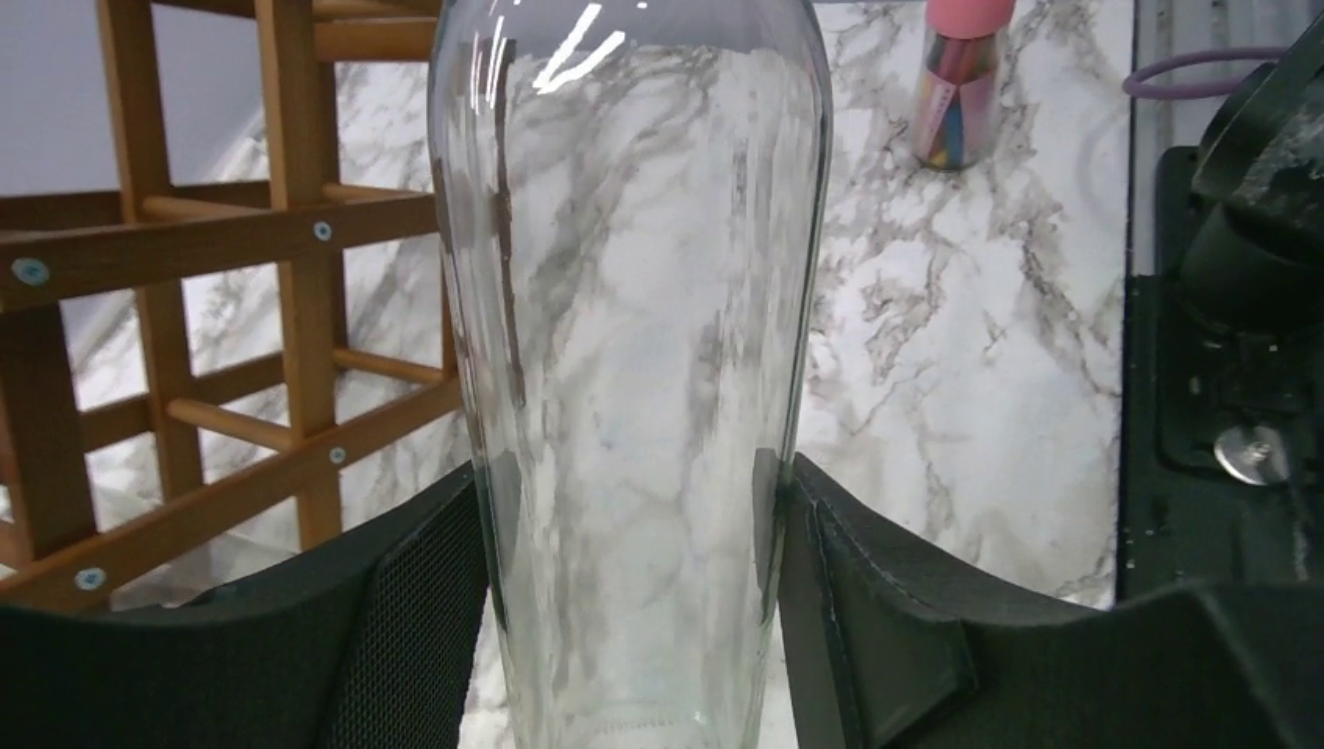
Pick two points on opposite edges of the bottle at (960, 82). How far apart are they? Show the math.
Real size ≈ 4.4 cm
Edges: (920, 77), (997, 87)
Apparent size = √((997 - 920)² + (87 - 77)²) = 78 px
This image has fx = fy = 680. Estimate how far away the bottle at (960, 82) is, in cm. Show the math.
Distance = focal length × real size / apparent size = 680 × 4.4 / 78 = 38.4 cm
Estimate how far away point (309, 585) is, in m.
0.08
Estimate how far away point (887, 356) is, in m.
0.37
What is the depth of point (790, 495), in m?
0.12
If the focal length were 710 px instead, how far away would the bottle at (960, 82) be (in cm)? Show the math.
Distance = focal length × real size / apparent size = 710 × 4.4 / 78 = 40.1 cm
